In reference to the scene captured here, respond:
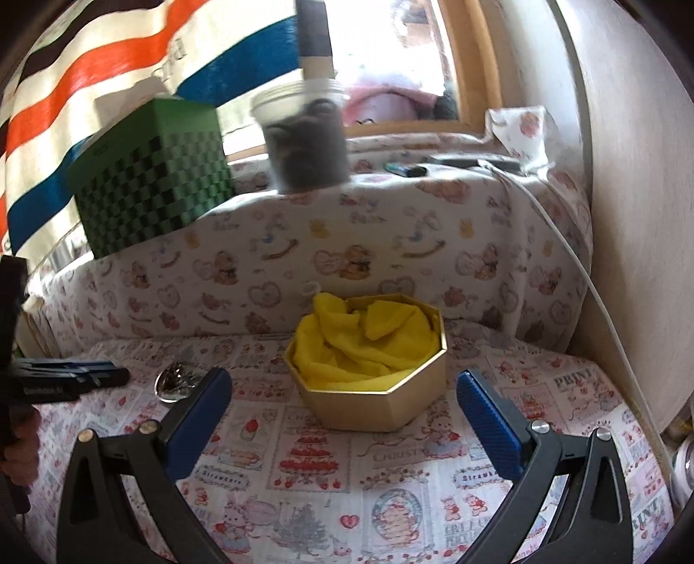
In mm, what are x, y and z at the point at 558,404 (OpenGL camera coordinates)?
(176, -93, -153)

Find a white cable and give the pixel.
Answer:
(595, 293)

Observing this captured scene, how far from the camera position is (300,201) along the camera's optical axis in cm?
21.4

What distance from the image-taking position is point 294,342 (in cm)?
21.0

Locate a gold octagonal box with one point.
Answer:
(382, 399)

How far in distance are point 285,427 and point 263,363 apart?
0.270 feet

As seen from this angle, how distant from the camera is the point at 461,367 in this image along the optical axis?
20.7 centimetres

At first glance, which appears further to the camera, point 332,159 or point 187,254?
point 187,254

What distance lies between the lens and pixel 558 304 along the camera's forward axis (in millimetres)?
246

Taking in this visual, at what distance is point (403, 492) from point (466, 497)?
3.8 centimetres

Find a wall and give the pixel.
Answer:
[642, 217]

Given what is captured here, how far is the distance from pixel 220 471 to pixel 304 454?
6.4cm

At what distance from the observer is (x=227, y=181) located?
11.46 inches

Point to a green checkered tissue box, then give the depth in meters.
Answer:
(152,187), 0.182 meters

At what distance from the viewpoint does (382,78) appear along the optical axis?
0.305m

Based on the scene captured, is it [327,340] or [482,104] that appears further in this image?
[482,104]

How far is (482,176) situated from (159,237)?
0.326 m

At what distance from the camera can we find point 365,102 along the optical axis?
1.070 feet

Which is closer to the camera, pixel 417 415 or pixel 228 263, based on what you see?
pixel 417 415

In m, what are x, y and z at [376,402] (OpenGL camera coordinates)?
(0.018, -0.063, -0.144)

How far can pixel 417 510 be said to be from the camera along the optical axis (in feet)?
0.351

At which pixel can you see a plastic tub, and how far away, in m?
[308, 139], 0.205 m
